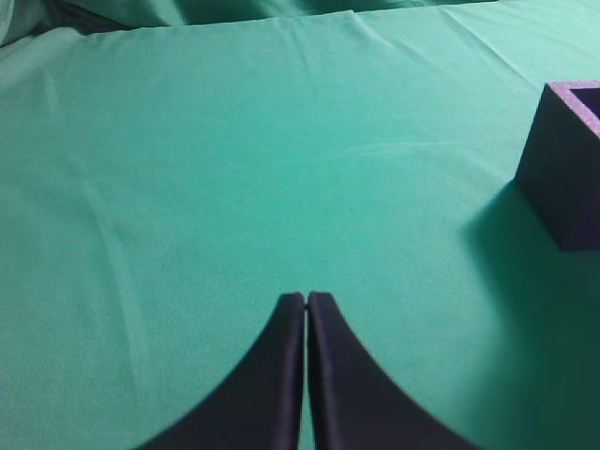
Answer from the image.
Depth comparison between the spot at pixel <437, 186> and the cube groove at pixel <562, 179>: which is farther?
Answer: spot at pixel <437, 186>
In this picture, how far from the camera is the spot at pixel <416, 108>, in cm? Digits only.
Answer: 43.9
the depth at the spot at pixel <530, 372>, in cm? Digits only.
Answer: 23.5
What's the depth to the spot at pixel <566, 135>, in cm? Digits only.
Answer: 28.3
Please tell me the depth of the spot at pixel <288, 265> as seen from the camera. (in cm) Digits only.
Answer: 29.8
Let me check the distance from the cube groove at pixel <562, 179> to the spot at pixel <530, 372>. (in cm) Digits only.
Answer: 12.3
